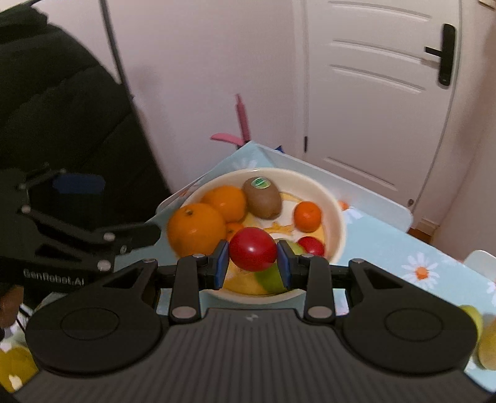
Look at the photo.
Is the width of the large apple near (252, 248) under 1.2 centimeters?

No.

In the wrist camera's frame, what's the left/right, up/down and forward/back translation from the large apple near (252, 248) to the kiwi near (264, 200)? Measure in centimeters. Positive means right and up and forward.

1.6, 2.1, 15.3

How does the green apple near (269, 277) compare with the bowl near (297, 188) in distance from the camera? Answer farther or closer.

closer

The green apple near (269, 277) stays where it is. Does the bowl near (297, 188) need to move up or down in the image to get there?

down

